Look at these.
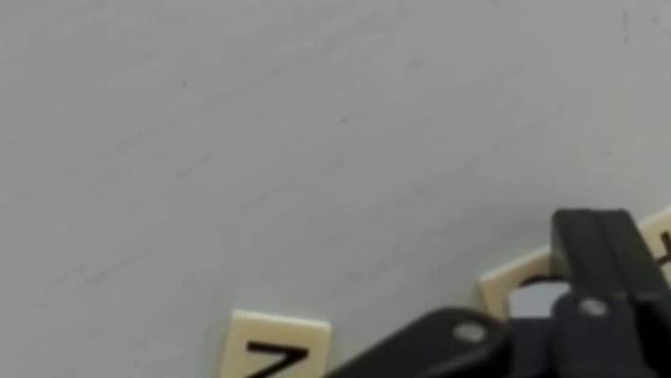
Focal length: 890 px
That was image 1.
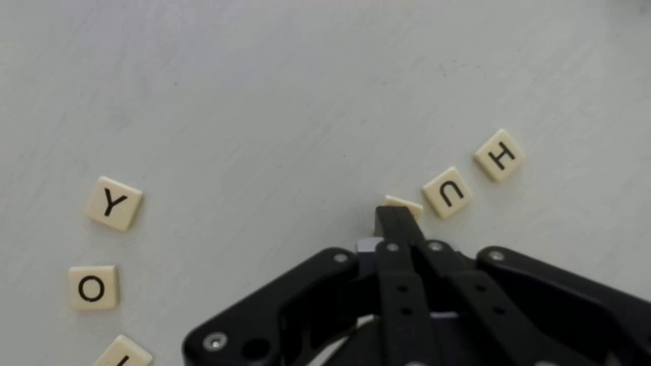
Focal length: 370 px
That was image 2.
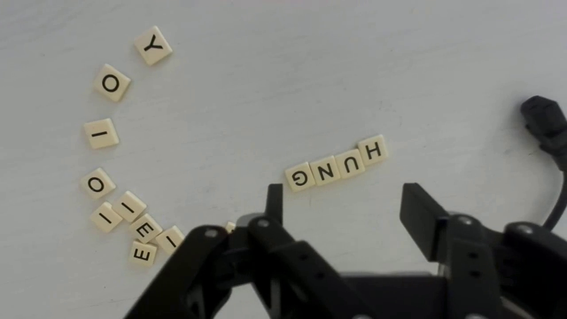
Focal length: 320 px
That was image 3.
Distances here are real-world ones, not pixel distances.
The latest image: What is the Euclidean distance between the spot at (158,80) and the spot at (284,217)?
~13.6 cm.
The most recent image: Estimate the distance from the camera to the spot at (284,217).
~25.6 cm.
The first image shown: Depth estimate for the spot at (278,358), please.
~17.1 cm.
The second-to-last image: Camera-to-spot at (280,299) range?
~10.0 cm.
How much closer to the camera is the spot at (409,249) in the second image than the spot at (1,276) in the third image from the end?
3.8 cm.
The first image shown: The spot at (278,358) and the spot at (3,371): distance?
~4.8 cm.
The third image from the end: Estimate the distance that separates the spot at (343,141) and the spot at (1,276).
~6.6 cm.
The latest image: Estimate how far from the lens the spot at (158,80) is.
~22.2 cm.
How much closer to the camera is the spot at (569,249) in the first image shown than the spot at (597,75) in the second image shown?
3.8 cm.
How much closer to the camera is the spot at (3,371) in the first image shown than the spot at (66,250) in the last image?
9.1 cm.
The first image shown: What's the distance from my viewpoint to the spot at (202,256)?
~17.0 cm.
